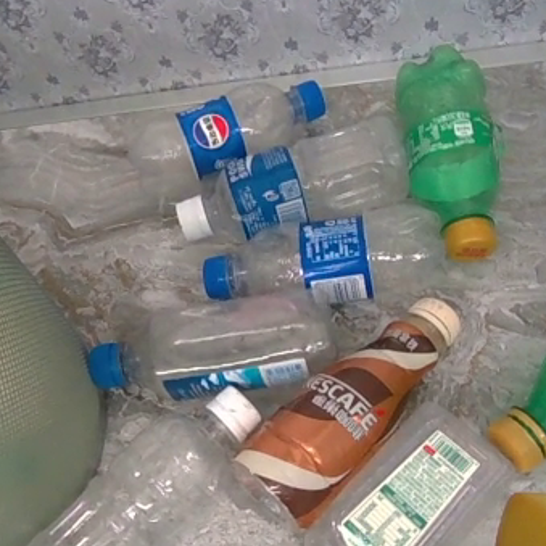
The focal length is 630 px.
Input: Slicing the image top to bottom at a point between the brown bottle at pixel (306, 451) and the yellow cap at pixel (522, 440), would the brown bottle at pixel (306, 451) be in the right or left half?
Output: left
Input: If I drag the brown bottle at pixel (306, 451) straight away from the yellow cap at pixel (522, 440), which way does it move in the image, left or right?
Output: left
